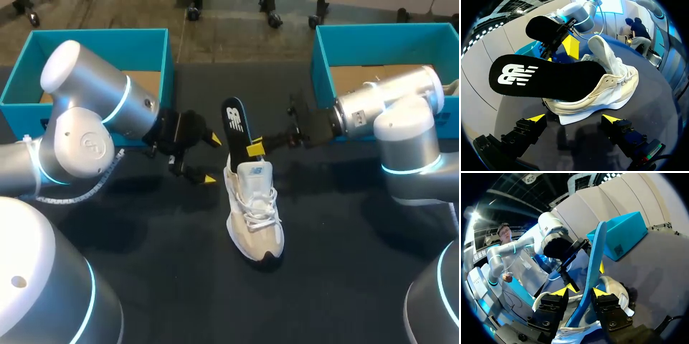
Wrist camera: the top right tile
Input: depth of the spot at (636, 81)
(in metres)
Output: 0.155 metres
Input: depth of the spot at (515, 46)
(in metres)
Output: 1.521 metres
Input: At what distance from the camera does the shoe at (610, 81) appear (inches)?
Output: 4.7 inches
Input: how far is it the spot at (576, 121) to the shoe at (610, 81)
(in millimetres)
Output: 131 millimetres
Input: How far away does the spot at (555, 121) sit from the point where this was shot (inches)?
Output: 7.5 inches
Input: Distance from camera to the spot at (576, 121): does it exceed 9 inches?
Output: no
